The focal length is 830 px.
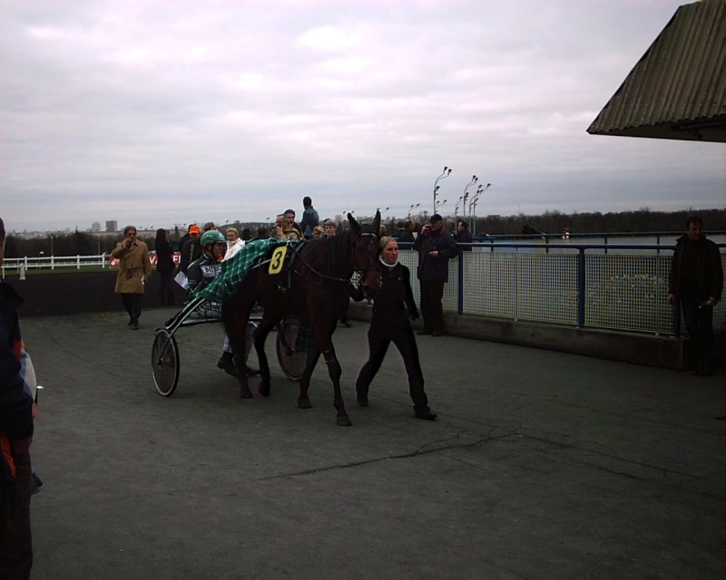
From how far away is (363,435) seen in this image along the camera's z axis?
783cm

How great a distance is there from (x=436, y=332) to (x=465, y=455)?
8101 mm

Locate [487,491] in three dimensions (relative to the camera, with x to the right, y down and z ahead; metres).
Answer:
(0.91, 1.48, 6.09)

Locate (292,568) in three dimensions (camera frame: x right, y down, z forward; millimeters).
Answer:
(-391, 1551, 4629)

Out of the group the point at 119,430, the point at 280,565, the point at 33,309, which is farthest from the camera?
the point at 33,309

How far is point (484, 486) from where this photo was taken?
245 inches

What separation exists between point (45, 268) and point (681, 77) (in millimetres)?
45316

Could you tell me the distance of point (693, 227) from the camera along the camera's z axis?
10750 millimetres

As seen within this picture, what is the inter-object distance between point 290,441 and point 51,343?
8.74 metres

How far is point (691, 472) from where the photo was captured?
6.62 meters

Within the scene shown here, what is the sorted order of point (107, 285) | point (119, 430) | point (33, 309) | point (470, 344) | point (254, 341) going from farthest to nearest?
point (107, 285) > point (33, 309) > point (470, 344) > point (254, 341) > point (119, 430)

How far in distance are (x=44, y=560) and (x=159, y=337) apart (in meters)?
5.37

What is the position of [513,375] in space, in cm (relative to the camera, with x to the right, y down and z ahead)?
(198, 113, 1095)

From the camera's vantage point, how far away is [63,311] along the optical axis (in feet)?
71.1

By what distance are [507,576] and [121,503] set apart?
275cm

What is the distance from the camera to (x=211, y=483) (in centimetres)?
624

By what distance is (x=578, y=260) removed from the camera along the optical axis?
12.8 m

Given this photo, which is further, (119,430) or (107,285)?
(107,285)

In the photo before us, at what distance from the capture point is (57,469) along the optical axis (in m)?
6.61

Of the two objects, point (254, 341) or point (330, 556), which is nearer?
point (330, 556)

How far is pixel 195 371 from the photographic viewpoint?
38.4 ft

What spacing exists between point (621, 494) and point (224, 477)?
296 cm

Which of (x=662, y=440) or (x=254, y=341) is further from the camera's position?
(x=254, y=341)
